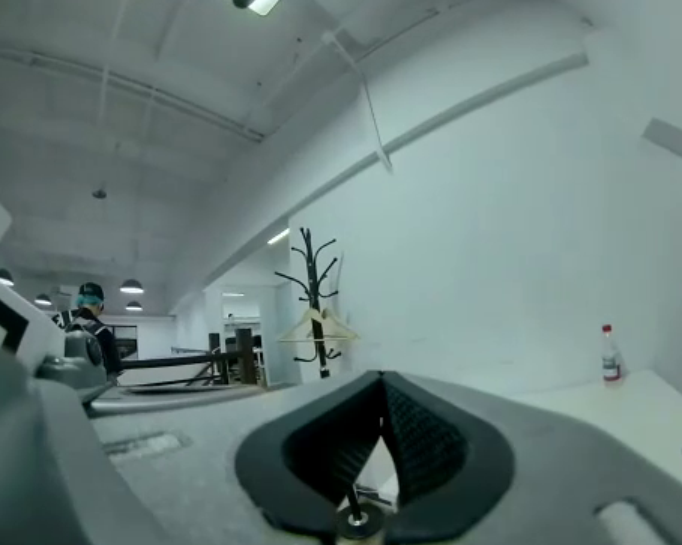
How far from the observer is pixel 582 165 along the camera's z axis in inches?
22.15

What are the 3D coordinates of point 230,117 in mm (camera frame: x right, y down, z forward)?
(-1402, -1811, 2326)

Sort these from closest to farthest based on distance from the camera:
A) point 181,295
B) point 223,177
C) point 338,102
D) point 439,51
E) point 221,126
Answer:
1. point 439,51
2. point 338,102
3. point 221,126
4. point 223,177
5. point 181,295

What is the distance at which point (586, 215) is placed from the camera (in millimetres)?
566

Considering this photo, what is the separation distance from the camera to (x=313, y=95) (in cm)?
200.2

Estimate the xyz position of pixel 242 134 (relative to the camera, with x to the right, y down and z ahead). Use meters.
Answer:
(-1.300, -1.699, 2.533)

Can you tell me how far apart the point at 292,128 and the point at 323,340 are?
2165mm

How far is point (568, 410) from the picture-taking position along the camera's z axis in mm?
465

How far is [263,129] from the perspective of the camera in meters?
2.513

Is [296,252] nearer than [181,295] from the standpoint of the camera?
Yes

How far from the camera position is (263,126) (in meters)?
2.472

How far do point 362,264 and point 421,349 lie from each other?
604mm

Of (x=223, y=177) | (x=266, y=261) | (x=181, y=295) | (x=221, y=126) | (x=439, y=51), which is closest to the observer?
(x=439, y=51)

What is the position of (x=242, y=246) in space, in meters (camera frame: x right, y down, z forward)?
(-1.179, -0.290, 2.666)

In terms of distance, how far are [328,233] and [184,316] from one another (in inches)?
254.19

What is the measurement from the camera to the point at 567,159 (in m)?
0.609

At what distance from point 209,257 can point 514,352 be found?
4.160 meters

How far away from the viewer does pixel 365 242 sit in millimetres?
1394

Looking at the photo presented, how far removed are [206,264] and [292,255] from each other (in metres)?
2.632

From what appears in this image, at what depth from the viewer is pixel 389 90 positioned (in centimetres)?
128.4

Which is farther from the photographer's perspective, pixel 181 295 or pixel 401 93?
pixel 181 295

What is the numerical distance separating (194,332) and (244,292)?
1811 millimetres

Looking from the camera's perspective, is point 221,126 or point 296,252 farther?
point 221,126
